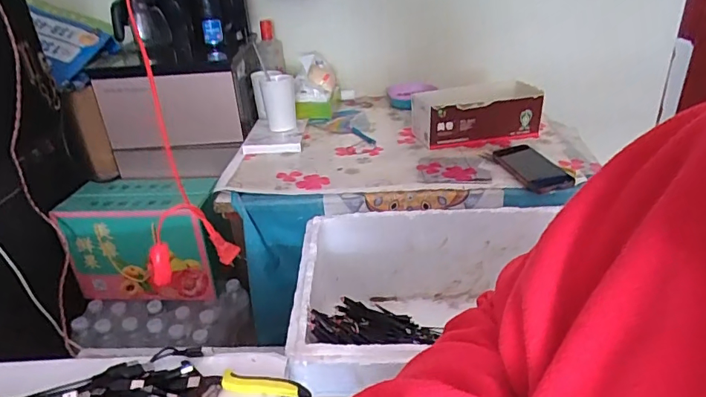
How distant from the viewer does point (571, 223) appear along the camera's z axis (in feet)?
0.895

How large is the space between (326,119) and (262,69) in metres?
0.196

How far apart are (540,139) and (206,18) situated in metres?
0.799

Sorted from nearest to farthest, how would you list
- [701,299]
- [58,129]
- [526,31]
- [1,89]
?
[701,299] → [1,89] → [58,129] → [526,31]

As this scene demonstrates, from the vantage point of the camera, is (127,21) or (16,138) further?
(127,21)

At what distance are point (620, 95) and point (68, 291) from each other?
1504mm

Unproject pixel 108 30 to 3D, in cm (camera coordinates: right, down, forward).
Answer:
(-57.9, -39.6, 114.0)

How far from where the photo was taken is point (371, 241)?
87.7 centimetres

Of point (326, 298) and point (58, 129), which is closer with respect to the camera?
point (326, 298)

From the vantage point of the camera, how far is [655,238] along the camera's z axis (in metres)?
0.221

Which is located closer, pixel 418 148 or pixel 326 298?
pixel 326 298

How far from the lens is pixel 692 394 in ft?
0.619

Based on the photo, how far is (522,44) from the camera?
1.316m

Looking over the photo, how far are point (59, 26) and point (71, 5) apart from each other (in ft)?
0.190

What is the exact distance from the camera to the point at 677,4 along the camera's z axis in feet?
4.217

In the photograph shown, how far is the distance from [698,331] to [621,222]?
0.236 ft

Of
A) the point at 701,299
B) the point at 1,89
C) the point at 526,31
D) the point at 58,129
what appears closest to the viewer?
the point at 701,299

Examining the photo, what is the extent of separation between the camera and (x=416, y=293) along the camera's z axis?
926 mm

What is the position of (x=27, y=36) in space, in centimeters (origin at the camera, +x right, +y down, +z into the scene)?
(-63.4, -31.4, 93.8)

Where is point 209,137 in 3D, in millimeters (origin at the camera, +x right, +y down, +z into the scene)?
(-318, -135, 1072)

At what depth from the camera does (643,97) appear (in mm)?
1396

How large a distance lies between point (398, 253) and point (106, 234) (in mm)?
620

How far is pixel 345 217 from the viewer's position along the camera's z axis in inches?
34.07
